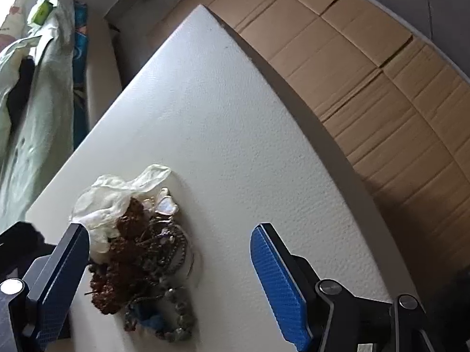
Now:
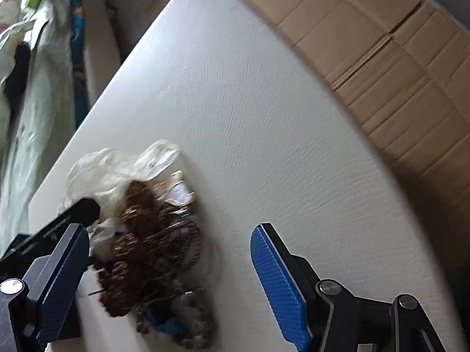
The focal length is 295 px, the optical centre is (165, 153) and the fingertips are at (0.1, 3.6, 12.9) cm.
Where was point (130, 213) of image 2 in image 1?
[123, 218]
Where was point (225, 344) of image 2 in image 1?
[204, 338]
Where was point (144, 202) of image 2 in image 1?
[135, 211]
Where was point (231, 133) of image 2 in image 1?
[222, 155]
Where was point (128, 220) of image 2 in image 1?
[121, 225]
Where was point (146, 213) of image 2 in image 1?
[136, 219]
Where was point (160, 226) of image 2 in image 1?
[151, 233]
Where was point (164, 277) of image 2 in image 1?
[151, 277]
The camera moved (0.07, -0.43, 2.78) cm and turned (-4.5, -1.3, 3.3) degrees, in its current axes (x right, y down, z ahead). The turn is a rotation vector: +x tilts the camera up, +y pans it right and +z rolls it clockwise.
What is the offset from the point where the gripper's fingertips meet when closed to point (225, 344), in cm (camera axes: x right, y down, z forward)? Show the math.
In image 1: (204, 338)
Lens distortion: too large to triangulate
Estimated depth ~ 12.8 cm
Right of the camera ~ 3.1 cm
Down from the camera ~ 10.0 cm
From the fingertips = (right, down, depth) - fingertips = (3.1, 10.0, 12.8) - (0.1, 3.6, 12.9) = (3.0, 6.4, -0.1) cm
Between the fingers? no
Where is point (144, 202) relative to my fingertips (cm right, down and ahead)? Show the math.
In image 1: (135, 211)
Lens distortion: small
With the camera's turn undone = (135, 211) rotated by (4.5, 1.3, -3.3) degrees = (145, 189)
Disparity in y = 189 - 202 = -13 px
Pixels from centre = 189 - 153 = 36 px
Depth = (focal length * move down - pixels from centre * move ahead) / disparity = (295 * (-0.43) - 36 * 2.78) / (-13) = (-126.85 - 100.08) / (-13) = -226.93 / (-13) = 17.5 cm
Right of the camera = (x - centre x) * depth / focal length = (144 - 165) * 17.5 / 295 = -1.2 cm
Down from the camera = (y - centre y) * depth / focal length = (202 - 153) * 17.5 / 295 = 2.9 cm
From the fingertips = (right, down, depth) - fingertips = (-1.2, 2.9, 17.5) - (0.1, 3.6, 12.9) = (-1.3, -0.7, 4.6) cm
Between the fingers? no
